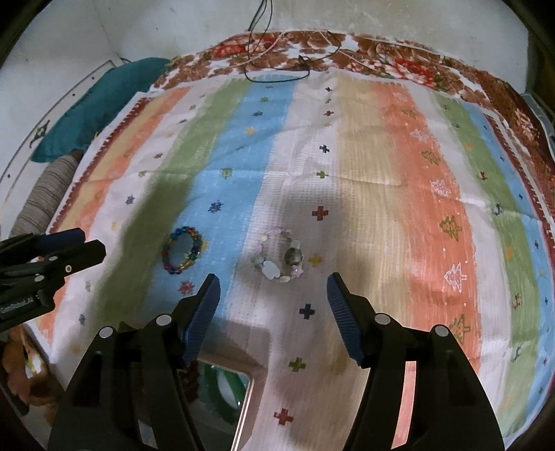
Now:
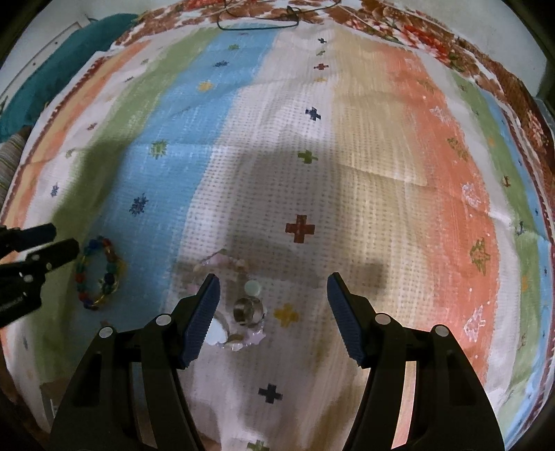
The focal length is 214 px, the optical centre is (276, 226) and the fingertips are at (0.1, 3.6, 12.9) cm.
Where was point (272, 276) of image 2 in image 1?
[306, 239]
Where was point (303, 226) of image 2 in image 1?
[322, 211]
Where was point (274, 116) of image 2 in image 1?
[300, 152]
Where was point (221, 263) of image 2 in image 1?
[276, 233]
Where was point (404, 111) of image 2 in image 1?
[388, 138]
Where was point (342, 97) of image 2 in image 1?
[343, 135]
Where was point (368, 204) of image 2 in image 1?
[360, 198]
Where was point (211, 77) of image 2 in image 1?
[252, 124]
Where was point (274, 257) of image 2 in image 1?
[306, 229]
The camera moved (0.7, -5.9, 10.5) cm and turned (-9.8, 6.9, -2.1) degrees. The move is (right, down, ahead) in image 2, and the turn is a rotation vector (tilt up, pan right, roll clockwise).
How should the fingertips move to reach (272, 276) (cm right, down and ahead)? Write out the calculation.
Match in image 1: (306, 239)
Lens distortion: small
Corrected for the turn = (306, 239) rotated by (9.8, -6.9, 2.1) degrees = (280, 203)
Parallax in y = 203 - 276 = -73 px
Pixels from centre = 203 - 226 = -23 px
Depth = (focal length · move down - pixels from centre · move ahead) / parallax = (214 · (-5.9) - (-23) · 10.5) / (-73) = (-1262.6 - (-241.5)) / (-73) = -1021.1 / (-73) = 14.0 cm
Right of the camera = (x - centre x) · depth / focal length = (272 - 276) · 14.0 / 214 = -0.3 cm
Down from the camera = (y - centre y) · depth / focal length = (276 - 226) · 14.0 / 214 = 3.3 cm
Offset = (right, down, depth) - fingertips = (-0.3, 3.3, 14.0) - (0.1, 3.6, 12.9) = (-0.4, -0.3, 1.1) cm
Would the fingertips close on that exact spot? maybe
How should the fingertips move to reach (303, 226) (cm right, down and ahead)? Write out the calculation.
Match in image 1: (322, 211)
Lens distortion: small
Corrected for the turn = (322, 211) rotated by (9.8, -6.9, 2.1) degrees = (298, 175)
Parallax in y = 175 - 226 = -51 px
Pixels from centre = 175 - 226 = -51 px
Depth = (focal length · move down - pixels from centre · move ahead) / parallax = (214 · (-5.9) - (-51) · 10.5) / (-51) = (-1262.6 - (-535.5)) / (-51) = -727.1 / (-51) = 14.3 cm
Right of the camera = (x - centre x) · depth / focal length = (303 - 276) · 14.3 / 214 = 1.8 cm
Down from the camera = (y - centre y) · depth / focal length = (226 - 226) · 14.3 / 214 = 0.0 cm
Offset = (right, down, depth) - fingertips = (1.8, 0.0, 14.3) - (0.1, 3.6, 12.9) = (1.7, -3.6, 1.4) cm
Would the fingertips close on that exact spot? no
